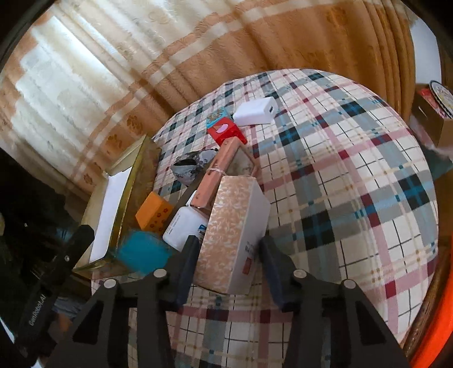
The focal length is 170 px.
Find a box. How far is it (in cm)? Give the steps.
Location: (239, 216)
Edge pixels: (207, 227), (259, 241)
Size in the image = √((259 − 207)² + (241 − 227)²) = 54 px
Real size ≈ 3.4 cm
Distance = focal length × real size / size in the image = 170 × 3.4 / 54 = 10.7 cm
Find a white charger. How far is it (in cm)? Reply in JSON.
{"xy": [262, 110], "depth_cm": 19.3}
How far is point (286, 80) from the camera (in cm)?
23.3
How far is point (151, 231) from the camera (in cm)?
16.9
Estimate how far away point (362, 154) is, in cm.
10.7
